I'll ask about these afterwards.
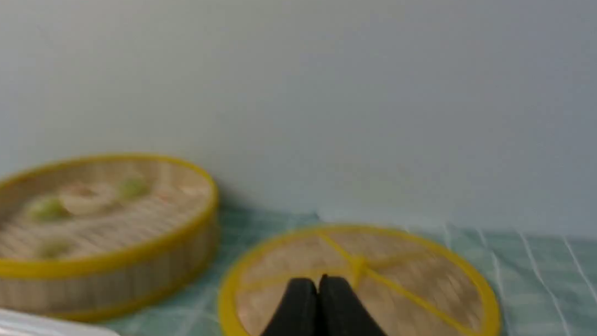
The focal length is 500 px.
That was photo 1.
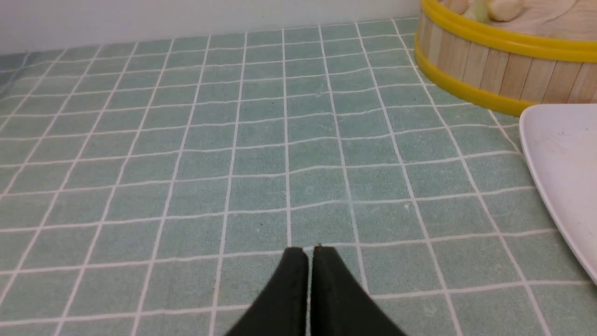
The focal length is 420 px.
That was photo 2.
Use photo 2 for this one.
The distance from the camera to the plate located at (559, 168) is 31.7 cm.
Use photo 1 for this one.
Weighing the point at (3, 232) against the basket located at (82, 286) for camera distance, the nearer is the basket located at (82, 286).
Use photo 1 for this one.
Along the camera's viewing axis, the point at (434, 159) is 58.1 cm out.
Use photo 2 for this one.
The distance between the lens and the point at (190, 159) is 36.8 cm.
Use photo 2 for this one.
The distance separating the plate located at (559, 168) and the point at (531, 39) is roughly 10.6 cm.
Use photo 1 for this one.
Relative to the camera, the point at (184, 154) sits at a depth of 64.2 cm.
